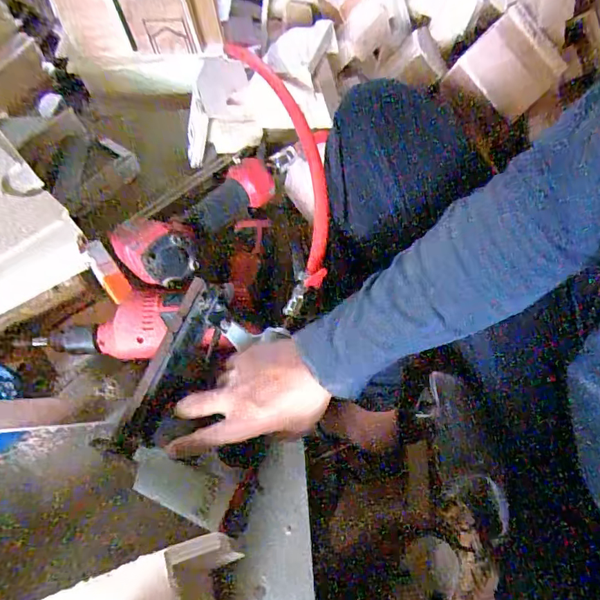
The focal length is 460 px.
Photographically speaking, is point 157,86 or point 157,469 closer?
point 157,469

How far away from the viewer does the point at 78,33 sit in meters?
0.77

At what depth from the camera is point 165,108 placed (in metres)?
0.87

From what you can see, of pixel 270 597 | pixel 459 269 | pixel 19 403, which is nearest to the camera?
pixel 459 269

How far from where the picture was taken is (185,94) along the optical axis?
33.17 inches

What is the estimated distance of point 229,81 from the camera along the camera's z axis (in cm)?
64.0

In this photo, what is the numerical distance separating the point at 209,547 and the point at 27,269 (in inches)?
13.42

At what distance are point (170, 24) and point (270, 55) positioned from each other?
0.25m

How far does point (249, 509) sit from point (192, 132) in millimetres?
481

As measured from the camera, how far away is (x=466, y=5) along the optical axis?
628 mm

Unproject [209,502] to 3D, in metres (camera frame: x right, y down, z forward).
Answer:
(-0.078, 0.186, 0.420)

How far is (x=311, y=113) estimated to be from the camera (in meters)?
0.62

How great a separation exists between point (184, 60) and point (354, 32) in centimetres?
28.6

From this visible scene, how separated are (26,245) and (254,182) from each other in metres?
0.25

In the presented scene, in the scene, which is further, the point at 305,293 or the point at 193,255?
the point at 193,255

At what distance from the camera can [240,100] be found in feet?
2.14

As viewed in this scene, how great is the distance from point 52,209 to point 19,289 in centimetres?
9.1

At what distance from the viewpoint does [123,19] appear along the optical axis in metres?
0.77

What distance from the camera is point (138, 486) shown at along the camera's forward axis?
427mm

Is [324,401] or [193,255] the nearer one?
[324,401]

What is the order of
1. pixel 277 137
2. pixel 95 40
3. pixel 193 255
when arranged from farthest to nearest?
pixel 95 40 → pixel 277 137 → pixel 193 255

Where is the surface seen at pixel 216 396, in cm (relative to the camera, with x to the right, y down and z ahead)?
(-6.7, 8.6, 40.6)

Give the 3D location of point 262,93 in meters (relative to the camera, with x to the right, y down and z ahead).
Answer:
(-0.041, -0.267, 0.647)
